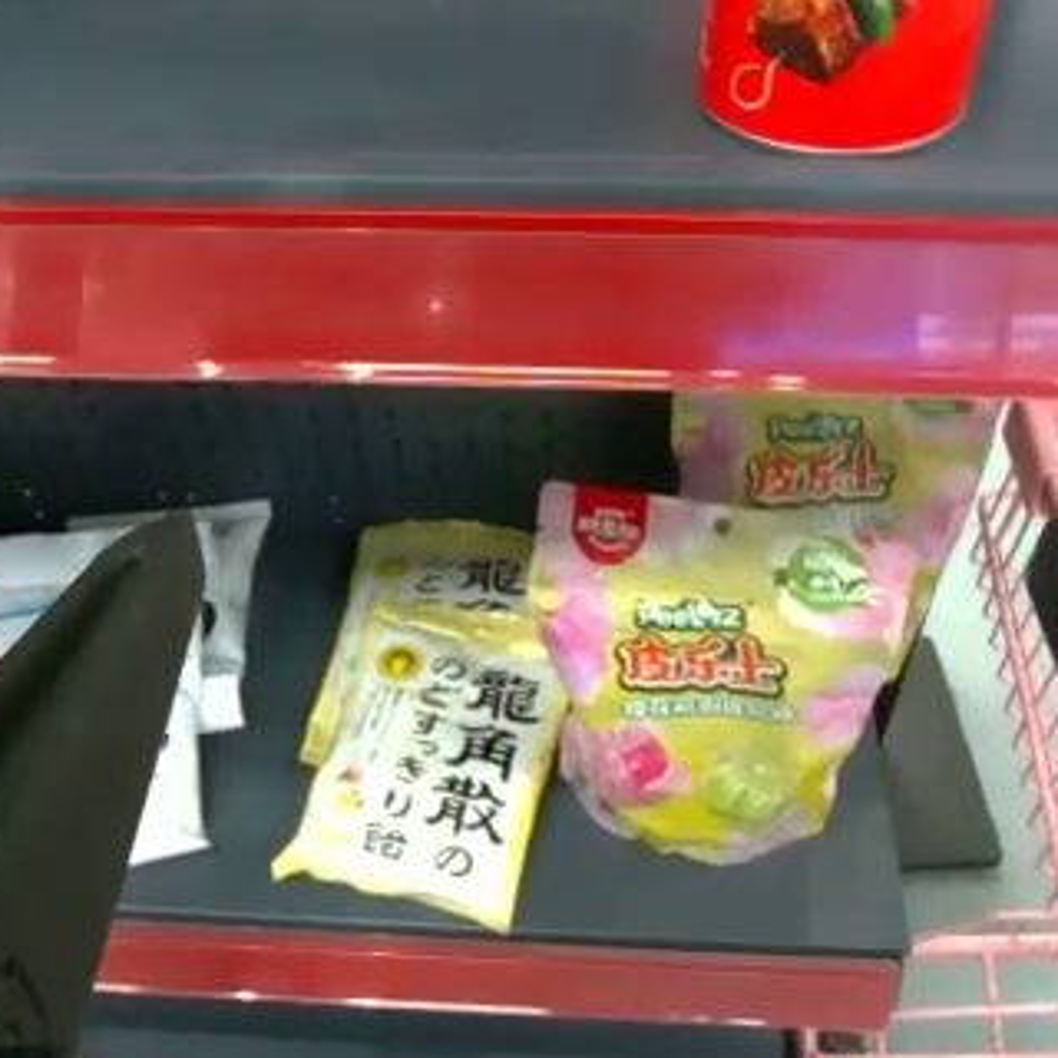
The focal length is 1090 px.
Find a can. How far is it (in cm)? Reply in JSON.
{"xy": [838, 71], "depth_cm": 23.8}
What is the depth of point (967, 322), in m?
0.250
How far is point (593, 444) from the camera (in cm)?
67.6
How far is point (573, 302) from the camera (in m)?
0.253
